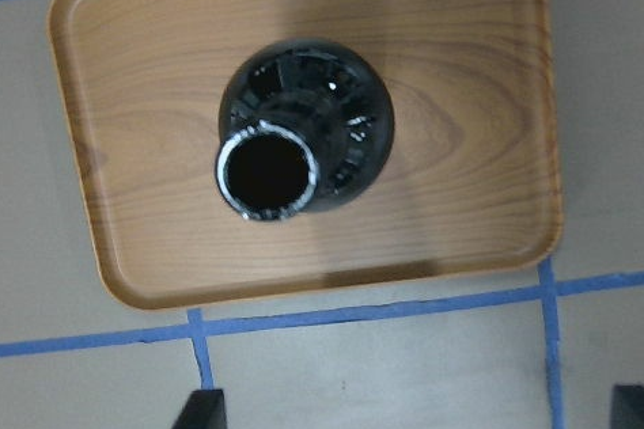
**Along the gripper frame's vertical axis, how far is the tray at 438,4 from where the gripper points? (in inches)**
5.5 in up

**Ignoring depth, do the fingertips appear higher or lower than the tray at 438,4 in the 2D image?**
lower

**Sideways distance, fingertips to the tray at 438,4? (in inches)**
1.3 in to the right

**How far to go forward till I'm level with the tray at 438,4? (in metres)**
roughly 0.250 m

